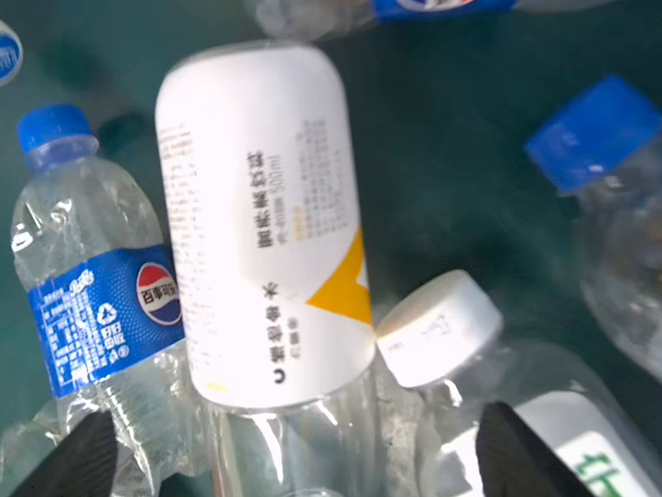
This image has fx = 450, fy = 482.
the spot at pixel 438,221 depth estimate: 18.6cm
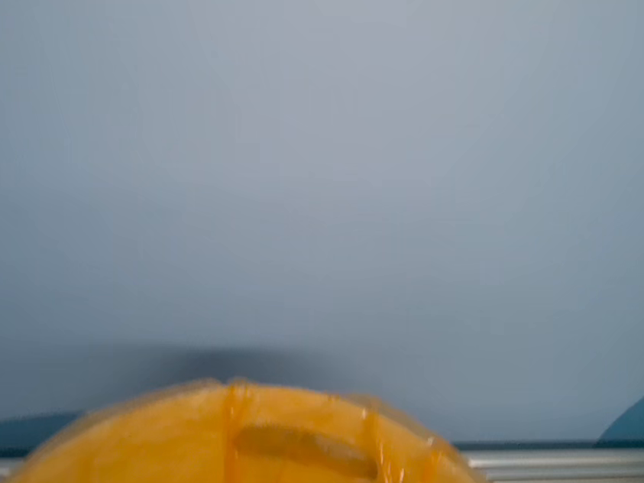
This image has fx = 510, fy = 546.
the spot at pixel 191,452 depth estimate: 24.8cm
